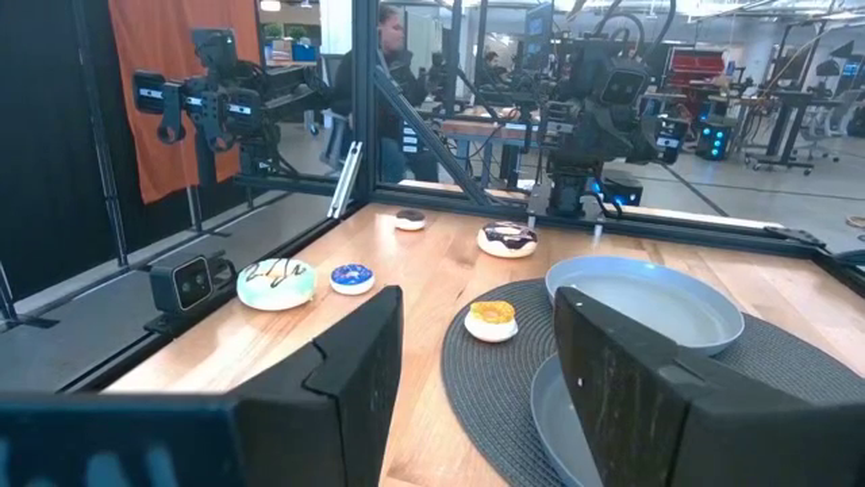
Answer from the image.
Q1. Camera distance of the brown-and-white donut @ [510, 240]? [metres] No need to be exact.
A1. 0.61 m

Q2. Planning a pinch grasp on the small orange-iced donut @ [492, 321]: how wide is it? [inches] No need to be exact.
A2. 2 in

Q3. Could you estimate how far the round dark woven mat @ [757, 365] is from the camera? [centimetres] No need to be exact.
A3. 39 cm

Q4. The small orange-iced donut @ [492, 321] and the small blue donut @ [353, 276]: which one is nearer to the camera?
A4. The small orange-iced donut

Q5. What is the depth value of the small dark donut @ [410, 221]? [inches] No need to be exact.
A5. 27 in

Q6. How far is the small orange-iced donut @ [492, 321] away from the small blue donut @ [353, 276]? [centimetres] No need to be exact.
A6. 17 cm

